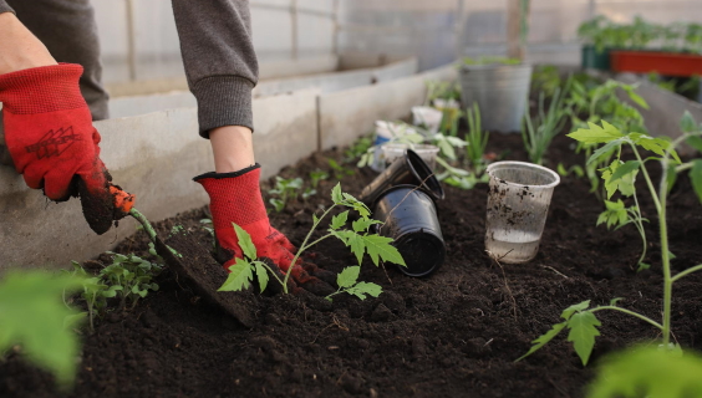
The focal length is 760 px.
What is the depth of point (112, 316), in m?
0.813
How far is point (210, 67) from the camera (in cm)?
93.2
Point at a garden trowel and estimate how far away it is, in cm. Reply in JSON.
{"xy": [192, 264], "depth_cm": 87.2}
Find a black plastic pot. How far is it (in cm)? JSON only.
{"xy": [412, 228], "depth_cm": 97.8}
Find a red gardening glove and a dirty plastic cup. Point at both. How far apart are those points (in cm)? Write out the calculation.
Red gardening glove: pixel (254, 222), depth ≈ 95.6 cm
Dirty plastic cup: pixel (517, 209), depth ≈ 102.8 cm
Offset in the image plane ≈ 34.4 cm
Depth offset = 102.8 - 95.6 = 7.2 cm
Straight-line distance = √(offset in the image plane² + depth offset²) = √(34.4² + 7.2²) = 35.1 cm
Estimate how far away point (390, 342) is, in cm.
82.5
